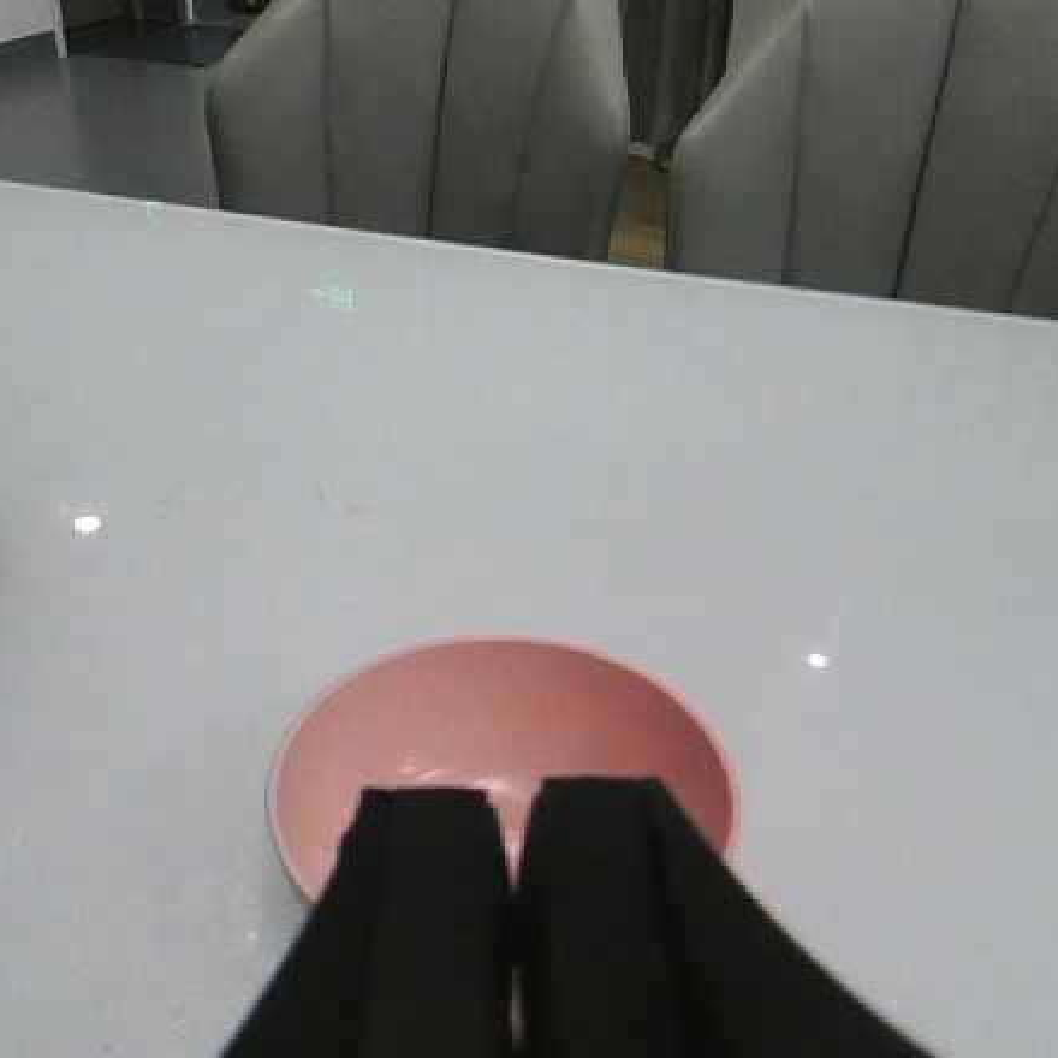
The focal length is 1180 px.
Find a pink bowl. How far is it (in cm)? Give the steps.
Position in the image: (496, 715)
Endpoints: (273, 781), (708, 732)
Size in the image = √((708 − 273)² + (781 − 732)²) = 438 px
Physical size ≈ 13.6 cm
Distance = focal length × physical size / size in the image = 1180 × 13.6 / 438 = 36.6 cm
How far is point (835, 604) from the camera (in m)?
0.528
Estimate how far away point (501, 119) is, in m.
1.328
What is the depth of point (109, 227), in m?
0.924
